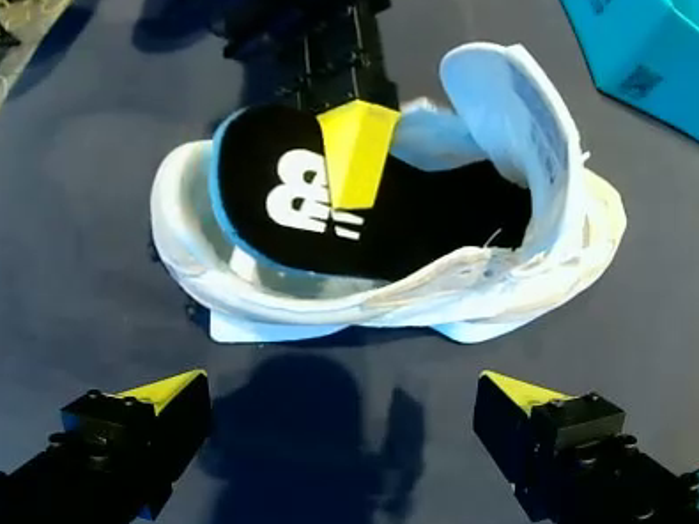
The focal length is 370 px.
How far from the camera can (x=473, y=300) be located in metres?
0.17

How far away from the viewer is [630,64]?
25.6 centimetres

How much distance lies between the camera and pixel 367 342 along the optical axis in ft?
0.74

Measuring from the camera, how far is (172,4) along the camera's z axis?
287 mm

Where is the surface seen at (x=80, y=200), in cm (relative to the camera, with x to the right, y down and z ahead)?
(-20.5, -4.4, 22.8)

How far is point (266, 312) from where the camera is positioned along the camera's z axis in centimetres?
14.4

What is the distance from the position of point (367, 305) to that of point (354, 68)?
86 mm

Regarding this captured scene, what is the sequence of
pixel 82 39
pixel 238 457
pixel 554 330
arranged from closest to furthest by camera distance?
1. pixel 238 457
2. pixel 554 330
3. pixel 82 39

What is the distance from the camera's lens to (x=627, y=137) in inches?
11.59

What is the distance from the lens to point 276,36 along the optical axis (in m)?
0.14

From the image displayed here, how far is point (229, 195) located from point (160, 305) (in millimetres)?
149

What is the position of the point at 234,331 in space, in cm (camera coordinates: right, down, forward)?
(-6.8, 4.2, 21.0)

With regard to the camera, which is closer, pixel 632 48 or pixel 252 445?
pixel 252 445

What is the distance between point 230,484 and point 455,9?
0.46m

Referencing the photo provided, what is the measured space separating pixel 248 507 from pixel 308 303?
0.502 feet

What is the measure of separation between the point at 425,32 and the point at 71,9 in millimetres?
427

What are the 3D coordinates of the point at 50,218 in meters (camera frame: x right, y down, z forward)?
(-0.234, -0.030, 0.222)

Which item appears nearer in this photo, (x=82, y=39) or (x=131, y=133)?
(x=131, y=133)

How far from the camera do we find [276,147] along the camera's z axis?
0.12m

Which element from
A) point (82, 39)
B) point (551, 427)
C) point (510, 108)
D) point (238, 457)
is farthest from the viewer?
point (82, 39)

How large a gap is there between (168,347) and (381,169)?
0.17 meters

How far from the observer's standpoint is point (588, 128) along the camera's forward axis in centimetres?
28.9

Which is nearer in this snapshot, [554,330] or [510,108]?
[510,108]
